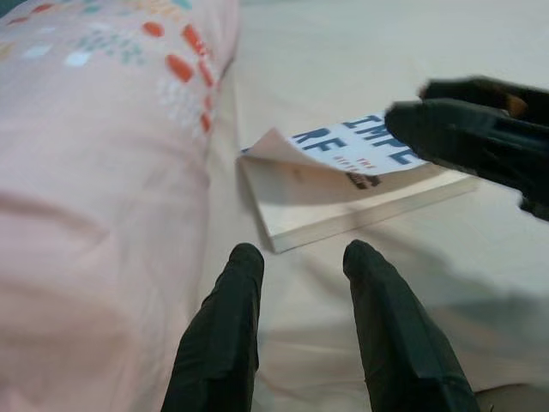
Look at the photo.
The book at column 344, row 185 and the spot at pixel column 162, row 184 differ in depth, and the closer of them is the spot at pixel column 162, row 184.
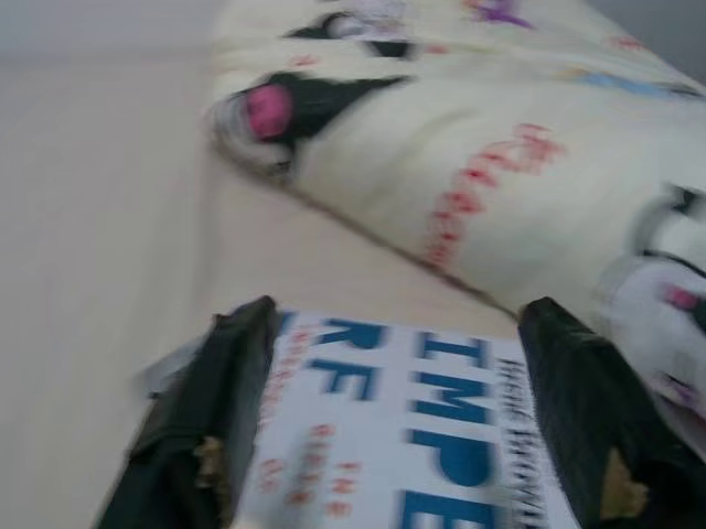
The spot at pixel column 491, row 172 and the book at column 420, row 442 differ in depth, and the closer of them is the book at column 420, row 442.
